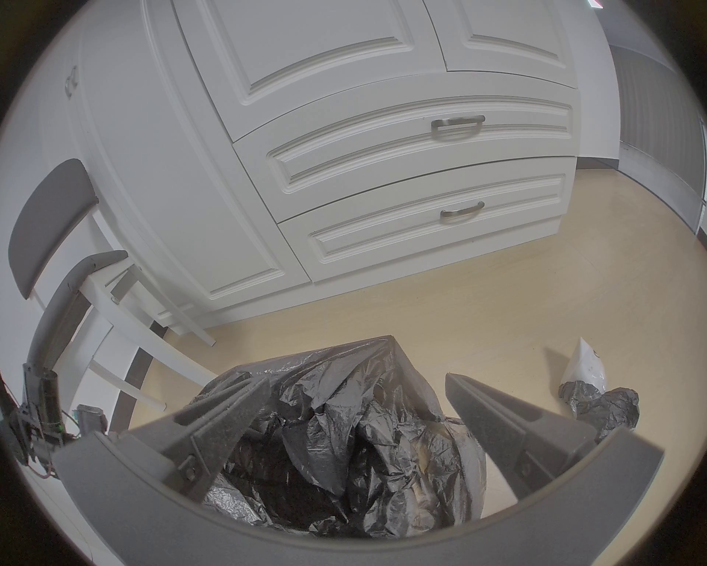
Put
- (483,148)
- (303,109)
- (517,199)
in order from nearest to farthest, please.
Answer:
1. (303,109)
2. (483,148)
3. (517,199)

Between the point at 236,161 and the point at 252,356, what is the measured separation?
49.1cm

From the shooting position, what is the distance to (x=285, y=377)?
0.128 meters

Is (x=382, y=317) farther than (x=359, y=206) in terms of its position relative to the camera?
Yes

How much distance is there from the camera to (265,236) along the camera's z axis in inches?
15.84

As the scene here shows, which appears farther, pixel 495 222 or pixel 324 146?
pixel 495 222

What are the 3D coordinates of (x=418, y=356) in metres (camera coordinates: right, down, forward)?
(0.131, 0.147, 0.361)

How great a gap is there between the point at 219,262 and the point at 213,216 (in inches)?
5.20

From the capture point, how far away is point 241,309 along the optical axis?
581 millimetres

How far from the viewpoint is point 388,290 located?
51.3 cm

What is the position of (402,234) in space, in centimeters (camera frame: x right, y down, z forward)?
(11.2, -11.2, 42.5)

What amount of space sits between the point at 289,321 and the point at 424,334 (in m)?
0.379

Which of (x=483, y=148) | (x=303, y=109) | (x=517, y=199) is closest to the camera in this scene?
(x=303, y=109)

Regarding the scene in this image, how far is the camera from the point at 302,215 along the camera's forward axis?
14.76 inches

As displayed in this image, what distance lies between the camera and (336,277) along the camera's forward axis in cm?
50.9

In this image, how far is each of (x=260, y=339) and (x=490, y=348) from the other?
0.597 m

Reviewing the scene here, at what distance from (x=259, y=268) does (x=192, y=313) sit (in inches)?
15.86

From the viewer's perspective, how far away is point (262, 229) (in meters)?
0.388

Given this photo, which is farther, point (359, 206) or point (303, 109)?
point (359, 206)

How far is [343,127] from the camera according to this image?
0.876 feet

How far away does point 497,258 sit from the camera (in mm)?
457

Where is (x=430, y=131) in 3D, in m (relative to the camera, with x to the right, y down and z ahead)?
(0.137, -0.270, 0.271)

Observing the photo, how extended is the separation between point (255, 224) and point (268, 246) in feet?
0.198
